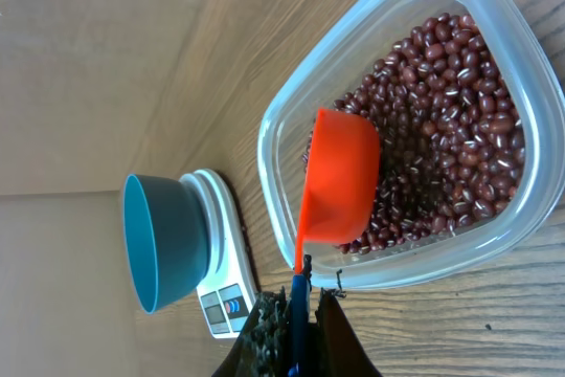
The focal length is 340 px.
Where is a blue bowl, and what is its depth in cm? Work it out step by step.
Location: (163, 219)
Opposite edges: (155, 177), (177, 299)
Apparent size = √((177 - 155)² + (299 - 177)²) = 124 px
True size ≈ 13.8 cm
Distance from the camera = focal length · true size / apparent size = 340 · 13.8 / 124 = 37.8 cm
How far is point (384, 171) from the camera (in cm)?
17.7
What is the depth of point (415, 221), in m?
0.17
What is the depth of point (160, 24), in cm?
48.4
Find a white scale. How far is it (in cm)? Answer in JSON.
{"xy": [224, 289], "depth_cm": 41.6}
